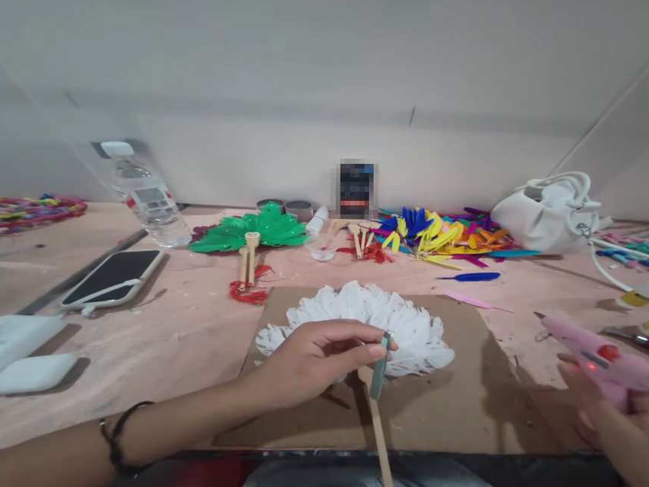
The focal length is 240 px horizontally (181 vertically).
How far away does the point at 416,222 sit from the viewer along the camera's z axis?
21.85 inches

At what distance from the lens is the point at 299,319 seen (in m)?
0.329

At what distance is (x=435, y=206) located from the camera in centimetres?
61.7

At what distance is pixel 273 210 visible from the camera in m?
0.572

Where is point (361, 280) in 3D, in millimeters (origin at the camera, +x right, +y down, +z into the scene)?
(65, 85, 404)

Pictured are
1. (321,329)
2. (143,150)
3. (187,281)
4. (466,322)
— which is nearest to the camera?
(321,329)

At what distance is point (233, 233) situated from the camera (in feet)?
1.658

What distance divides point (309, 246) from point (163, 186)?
27.3cm

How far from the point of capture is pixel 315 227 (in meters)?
0.550

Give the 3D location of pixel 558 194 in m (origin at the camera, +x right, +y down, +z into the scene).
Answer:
(0.496, -0.139, 0.470)

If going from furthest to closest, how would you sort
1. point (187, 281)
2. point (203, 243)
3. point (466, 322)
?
point (203, 243)
point (187, 281)
point (466, 322)

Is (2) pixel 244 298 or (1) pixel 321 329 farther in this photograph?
(2) pixel 244 298

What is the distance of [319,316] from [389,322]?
3.73 inches

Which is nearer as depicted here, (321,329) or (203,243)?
(321,329)

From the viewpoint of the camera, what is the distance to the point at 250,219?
557 millimetres

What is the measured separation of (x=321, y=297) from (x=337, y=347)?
125 mm

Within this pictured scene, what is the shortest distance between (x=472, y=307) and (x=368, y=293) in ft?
0.540

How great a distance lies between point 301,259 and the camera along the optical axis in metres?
0.460

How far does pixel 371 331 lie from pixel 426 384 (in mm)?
133

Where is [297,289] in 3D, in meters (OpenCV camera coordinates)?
(-0.041, 0.098, 0.389)

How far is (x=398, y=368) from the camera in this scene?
0.253 meters

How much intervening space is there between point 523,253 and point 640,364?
0.359 metres

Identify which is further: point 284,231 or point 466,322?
point 284,231
